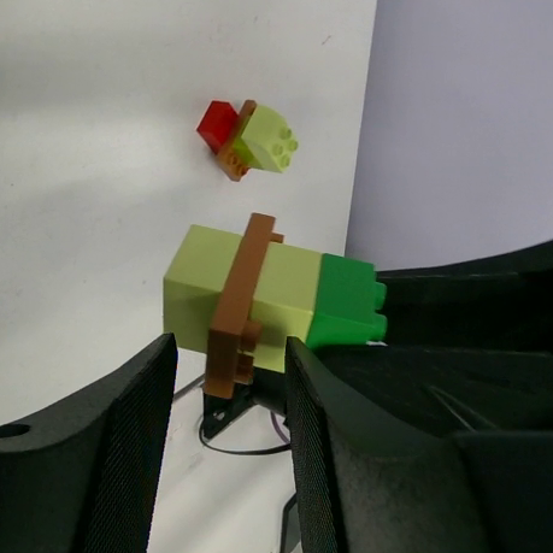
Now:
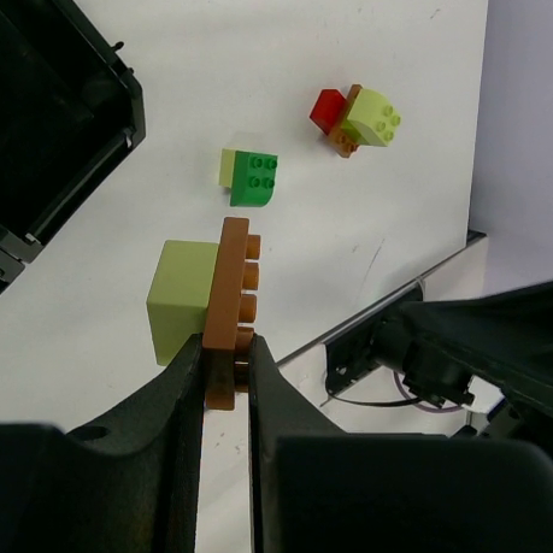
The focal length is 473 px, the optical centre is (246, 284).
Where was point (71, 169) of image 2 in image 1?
out of view
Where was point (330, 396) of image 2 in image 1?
[203, 445]
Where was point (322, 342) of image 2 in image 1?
[198, 386]
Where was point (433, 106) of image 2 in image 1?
[320, 134]
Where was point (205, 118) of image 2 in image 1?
[68, 116]
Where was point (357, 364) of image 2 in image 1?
[235, 406]
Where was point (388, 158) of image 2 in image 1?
[276, 184]
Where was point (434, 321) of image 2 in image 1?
moved
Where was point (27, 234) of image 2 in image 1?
out of view
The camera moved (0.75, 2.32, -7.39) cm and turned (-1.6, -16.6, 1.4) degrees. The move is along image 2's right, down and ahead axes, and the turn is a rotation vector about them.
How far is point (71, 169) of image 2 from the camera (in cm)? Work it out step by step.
In image 1: out of view, so can't triangulate
Estimated depth ≈ 30.3 cm
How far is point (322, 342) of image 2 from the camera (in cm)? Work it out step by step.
In image 1: (198, 386)
Lens distortion: small
With the camera's turn undone = (198, 386) rotated by (1.6, 16.6, -1.4) degrees = (339, 373)
Parallax in y = 373 − 342 = 31 px
Pixels from centre = 373 − 284 = 89 px
Depth = (focal length × move down − pixels from centre × move ahead) ÷ parallax = (473 × 2.32 − 89 × (-7.39)) ÷ 31 = (1097.36 − (-657.71)) ÷ 31 = 1755.07 ÷ 31 = 56.6 cm
